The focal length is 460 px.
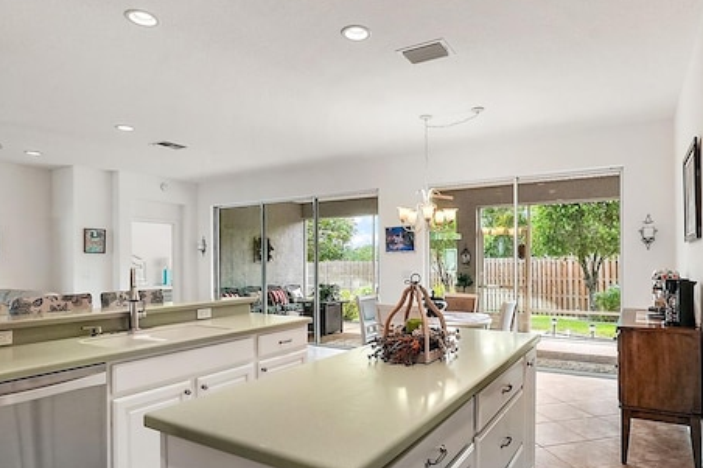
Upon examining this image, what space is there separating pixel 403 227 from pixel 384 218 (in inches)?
13.1

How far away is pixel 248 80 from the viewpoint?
12.2ft

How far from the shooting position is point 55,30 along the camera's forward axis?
296 centimetres

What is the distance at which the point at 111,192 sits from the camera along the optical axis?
760 centimetres

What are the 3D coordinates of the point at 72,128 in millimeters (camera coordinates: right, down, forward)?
(-2954, -1120, 5145)

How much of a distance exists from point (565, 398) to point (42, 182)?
783 centimetres

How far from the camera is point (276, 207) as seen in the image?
7859 millimetres

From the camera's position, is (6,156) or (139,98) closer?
(139,98)

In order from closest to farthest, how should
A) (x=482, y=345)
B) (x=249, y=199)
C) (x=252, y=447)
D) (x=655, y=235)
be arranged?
1. (x=252, y=447)
2. (x=482, y=345)
3. (x=655, y=235)
4. (x=249, y=199)

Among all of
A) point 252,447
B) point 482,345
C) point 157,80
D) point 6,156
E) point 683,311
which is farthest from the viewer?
point 6,156

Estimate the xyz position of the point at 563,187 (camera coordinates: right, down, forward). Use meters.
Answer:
(2.63, -0.57, 5.47)

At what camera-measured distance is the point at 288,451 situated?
107cm

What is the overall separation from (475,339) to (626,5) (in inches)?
80.4

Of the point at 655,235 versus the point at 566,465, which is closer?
the point at 566,465

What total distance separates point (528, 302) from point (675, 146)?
250cm

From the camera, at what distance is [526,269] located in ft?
18.9

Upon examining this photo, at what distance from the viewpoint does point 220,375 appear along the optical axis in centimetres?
280

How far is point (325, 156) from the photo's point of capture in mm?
6508

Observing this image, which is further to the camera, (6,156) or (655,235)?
(6,156)

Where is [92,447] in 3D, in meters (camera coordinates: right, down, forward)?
(-1.19, 0.99, 2.18)

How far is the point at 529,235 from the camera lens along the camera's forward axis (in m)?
5.69

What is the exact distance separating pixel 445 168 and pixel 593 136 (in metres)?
1.80

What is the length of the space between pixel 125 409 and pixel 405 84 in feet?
9.70
